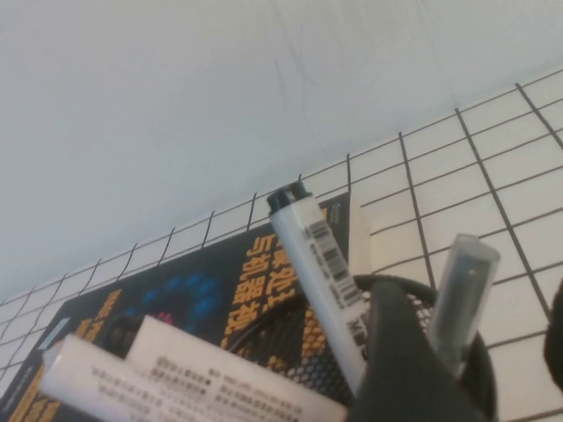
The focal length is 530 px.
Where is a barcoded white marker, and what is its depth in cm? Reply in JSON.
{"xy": [321, 281], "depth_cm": 15.9}
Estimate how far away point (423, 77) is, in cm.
44.0
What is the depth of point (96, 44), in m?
0.460
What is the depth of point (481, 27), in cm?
41.1
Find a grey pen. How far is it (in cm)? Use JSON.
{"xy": [462, 281], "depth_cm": 11.8}
